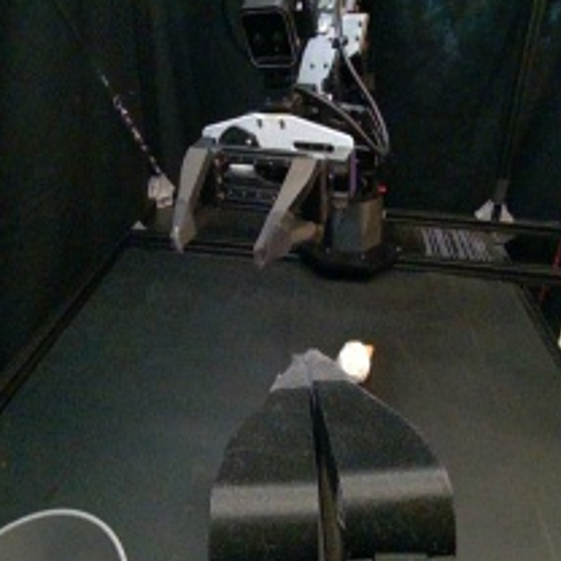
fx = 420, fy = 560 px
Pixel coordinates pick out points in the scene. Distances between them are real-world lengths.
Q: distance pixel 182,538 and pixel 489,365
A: It's about 377 mm.
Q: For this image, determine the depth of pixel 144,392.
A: Around 478 mm.
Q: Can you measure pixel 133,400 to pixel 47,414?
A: Close to 92 mm.
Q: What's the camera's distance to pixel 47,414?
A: 460 mm, roughly.
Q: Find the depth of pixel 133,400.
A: The camera is 469 mm from pixel 133,400.
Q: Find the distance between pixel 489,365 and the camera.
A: Maybe 502 mm.
